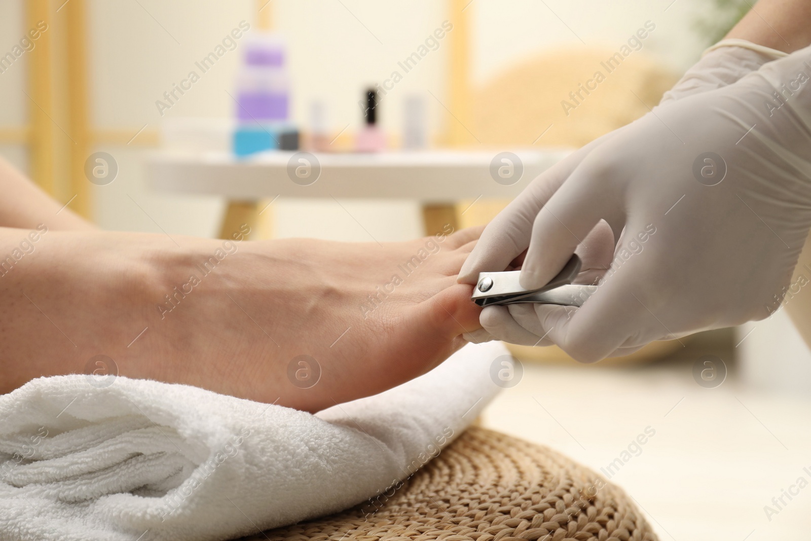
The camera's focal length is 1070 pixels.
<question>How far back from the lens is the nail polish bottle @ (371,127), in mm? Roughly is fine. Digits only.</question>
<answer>1275</answer>
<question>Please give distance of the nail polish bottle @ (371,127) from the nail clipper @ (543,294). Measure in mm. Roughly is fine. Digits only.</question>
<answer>717</answer>
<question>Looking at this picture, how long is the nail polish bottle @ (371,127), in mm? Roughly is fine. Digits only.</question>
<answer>76</answer>
